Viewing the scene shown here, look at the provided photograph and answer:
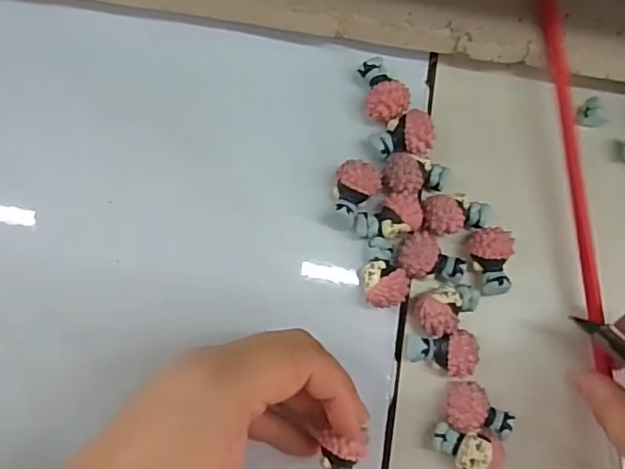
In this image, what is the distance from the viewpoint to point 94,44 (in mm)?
250

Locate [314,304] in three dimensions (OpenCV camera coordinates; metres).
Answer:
(0.001, 0.032, 0.252)

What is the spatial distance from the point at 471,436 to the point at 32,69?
9.78 inches

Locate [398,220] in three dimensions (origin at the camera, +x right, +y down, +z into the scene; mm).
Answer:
(37, -6, 235)

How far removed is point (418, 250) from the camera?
235mm

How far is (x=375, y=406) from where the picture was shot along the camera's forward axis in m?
0.24

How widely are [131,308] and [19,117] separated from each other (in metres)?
0.10

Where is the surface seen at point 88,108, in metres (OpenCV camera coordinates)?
(-0.101, -0.057, 0.251)

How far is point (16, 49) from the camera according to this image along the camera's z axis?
0.25 meters

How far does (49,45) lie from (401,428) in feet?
0.76

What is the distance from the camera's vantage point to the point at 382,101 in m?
0.24

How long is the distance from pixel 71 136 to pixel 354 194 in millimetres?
130

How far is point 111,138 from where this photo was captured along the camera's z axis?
0.25 meters

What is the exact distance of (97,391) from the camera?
0.23 m

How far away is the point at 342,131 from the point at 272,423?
13.2 centimetres

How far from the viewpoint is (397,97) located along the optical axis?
243 mm

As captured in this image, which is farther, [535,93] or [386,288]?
[535,93]

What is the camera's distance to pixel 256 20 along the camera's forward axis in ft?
0.82

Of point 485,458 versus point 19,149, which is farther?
point 19,149

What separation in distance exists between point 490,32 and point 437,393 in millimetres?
164
